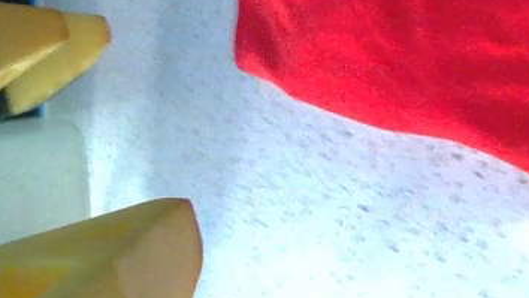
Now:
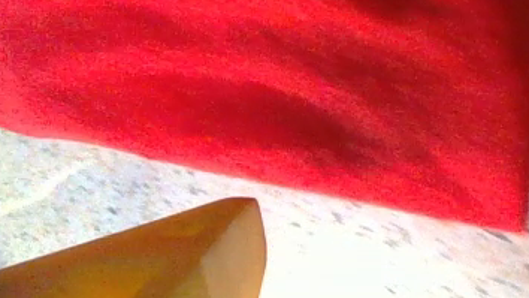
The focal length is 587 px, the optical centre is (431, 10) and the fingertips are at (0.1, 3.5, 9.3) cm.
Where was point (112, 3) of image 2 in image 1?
[526, 58]
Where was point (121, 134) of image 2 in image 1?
[490, 137]
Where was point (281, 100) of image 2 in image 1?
out of view
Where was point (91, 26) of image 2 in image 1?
[506, 66]
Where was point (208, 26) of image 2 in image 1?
out of view
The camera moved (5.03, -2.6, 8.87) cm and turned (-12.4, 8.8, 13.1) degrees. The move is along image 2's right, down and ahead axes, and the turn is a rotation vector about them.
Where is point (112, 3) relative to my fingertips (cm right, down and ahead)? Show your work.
Match in image 1: (526, 58)
Lens distortion: small
With the camera's turn undone = (526, 58) rotated by (12.4, -8.8, -13.1) degrees = (430, -81)
Parallax in x = 430 - 112 = 318 px
Pixels from centre = 430 - 431 = -1 px
Depth = (focal length * move right - pixels from centre * move ahead) / parallax = (587 * 5.03 - (-1) * 8.87) / 318 = (2952.61 - (-8.87)) / 318 = 2961.48 / 318 = 9.3 cm
Right of the camera = (x - centre x) * depth / focal length = (112 - 431) * 9.3 / 587 = -5.1 cm
Down from the camera = (y - centre y) * depth / focal length = (3 - 10) * 9.3 / 587 = -0.1 cm
Offset = (right, down, depth) - fingertips = (-5.1, -0.1, 9.3) - (0.1, 3.5, 9.3) = (-5.2, -3.6, 0.0) cm
If I closed now, would that point be between the fingertips? no
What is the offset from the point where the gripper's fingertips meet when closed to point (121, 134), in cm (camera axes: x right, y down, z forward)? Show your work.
Match in image 1: (490, 137)
Lens distortion: small
With the camera's turn undone = (490, 137) rotated by (12.4, -8.8, -13.1) degrees = (412, 3)
Parallax in x = 412 - 121 = 291 px
Pixels from centre = 412 - 431 = -19 px
Depth = (focal length * move right - pixels from centre * move ahead) / parallax = (587 * 5.03 - (-19) * 8.87) / 291 = (2952.61 - (-168.53)) / 291 = 3121.14 / 291 = 10.7 cm
Right of the camera = (x - centre x) * depth / focal length = (121 - 431) * 10.7 / 587 = -5.7 cm
Down from the camera = (y - centre y) * depth / focal length = (134 - 10) * 10.7 / 587 = 2.3 cm
Offset = (right, down, depth) - fingertips = (-5.7, 2.3, 10.7) - (0.1, 3.5, 9.3) = (-5.8, -1.2, 1.4) cm
If I closed now, would that point be between the fingertips? no
